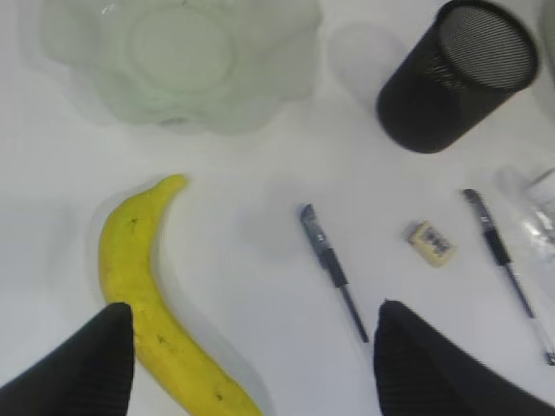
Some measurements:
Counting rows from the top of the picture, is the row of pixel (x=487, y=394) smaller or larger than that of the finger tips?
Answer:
The row number is larger for pixel (x=487, y=394).
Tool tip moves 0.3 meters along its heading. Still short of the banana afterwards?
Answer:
nope
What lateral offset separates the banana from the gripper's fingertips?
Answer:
0.05 meters left.
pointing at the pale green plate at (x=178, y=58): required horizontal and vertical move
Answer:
Approximately 0.06 meters left and 0.05 meters up.
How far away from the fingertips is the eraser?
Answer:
I'd put it at 0.30 meters.
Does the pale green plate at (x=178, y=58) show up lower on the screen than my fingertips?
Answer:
Nope.
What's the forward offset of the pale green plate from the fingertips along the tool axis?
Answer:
Estimated 0.32 meters.
